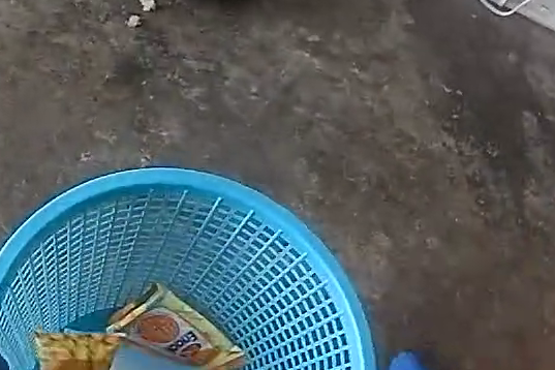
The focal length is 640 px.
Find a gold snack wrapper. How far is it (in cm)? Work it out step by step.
Location: (165, 325)
Edge pixels: (131, 304), (240, 366)
Apparent size = sqrt((240 - 131)^2 + (366 - 304)^2) = 125 px
True size ≈ 10.6 cm
Distance from the camera = focal length * true size / apparent size = 640 * 10.6 / 125 = 54.3 cm
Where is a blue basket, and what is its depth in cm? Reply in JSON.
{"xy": [222, 245], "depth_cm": 46.4}
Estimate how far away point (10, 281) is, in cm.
36.5
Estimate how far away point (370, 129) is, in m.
0.761
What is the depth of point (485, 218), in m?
0.758
